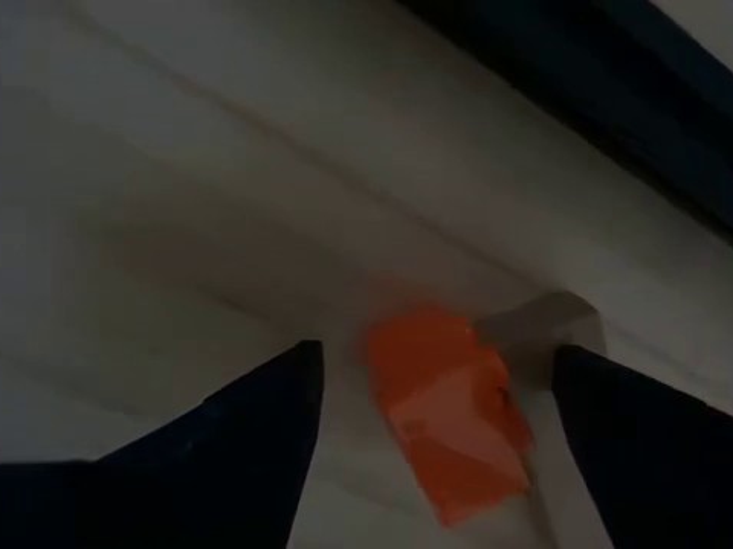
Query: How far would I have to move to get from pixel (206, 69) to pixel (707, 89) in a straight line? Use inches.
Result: 3.7 inches
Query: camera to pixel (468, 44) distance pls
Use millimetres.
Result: 93 millimetres
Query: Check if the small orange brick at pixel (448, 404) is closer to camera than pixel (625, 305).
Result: yes
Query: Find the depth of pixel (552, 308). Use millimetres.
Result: 108 millimetres
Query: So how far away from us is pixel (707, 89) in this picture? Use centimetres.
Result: 9.1 centimetres
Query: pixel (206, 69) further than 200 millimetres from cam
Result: no
